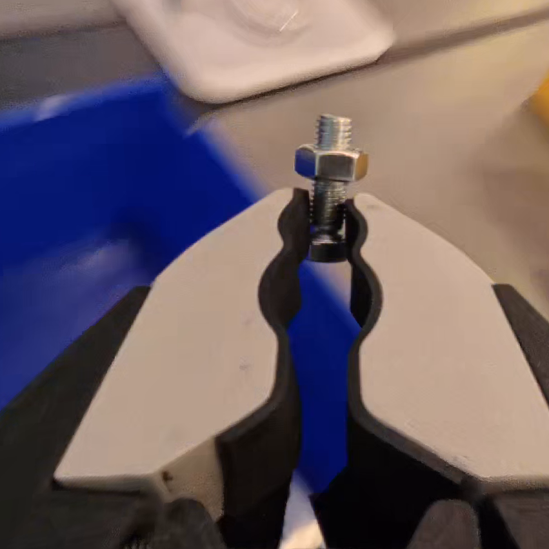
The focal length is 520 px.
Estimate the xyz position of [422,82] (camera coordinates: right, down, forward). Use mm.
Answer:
(149, -193, 483)

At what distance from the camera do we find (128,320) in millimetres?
91

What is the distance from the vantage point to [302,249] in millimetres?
126

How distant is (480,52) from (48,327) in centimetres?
51.0

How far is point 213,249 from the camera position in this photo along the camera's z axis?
10.6cm

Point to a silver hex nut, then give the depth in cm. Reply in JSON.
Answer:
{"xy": [332, 160], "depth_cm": 12.5}

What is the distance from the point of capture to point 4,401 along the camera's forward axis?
0.887 ft

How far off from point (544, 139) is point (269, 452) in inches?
20.94

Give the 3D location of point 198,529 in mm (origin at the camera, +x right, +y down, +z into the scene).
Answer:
(-8, 28, 62)

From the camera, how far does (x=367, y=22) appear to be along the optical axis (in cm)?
49.8

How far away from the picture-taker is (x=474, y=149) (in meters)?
0.46

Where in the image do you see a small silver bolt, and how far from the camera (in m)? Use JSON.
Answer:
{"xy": [331, 202], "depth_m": 0.130}

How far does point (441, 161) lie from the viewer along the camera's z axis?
437 mm

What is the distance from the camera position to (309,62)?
443mm
